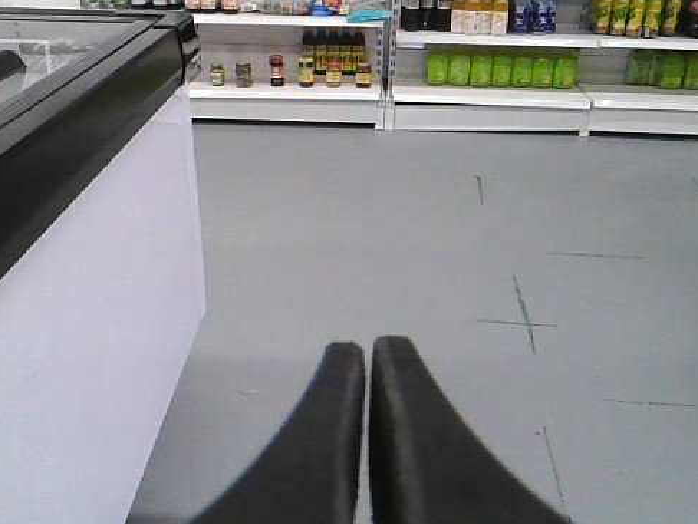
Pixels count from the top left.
Input: State how much farther from the camera the spot at <122, 491> is than the spot at <46, 210>. [mm]
Output: about 258 millimetres
Input: Given the spot at <509, 172> and the spot at <28, 257>, return the one farther from the camera.
Output: the spot at <509, 172>
Input: So is the spot at <634, 287> further from the camera than 3000 millimetres, would you say?
Output: no
Input: Find the depth of the spot at <549, 167>. [mm]
Output: about 2796 millimetres
Input: Along the viewing direction, how far away is the white chest freezer at <56, 328> (mm)?
Output: about 635 millimetres
Input: The spot at <285, 480> — depth (mm)?
Output: about 92 millimetres
Input: What is the direct line distance between the spot at <509, 172> and the spot at <28, 257> (mm)?
Output: about 2350 millimetres
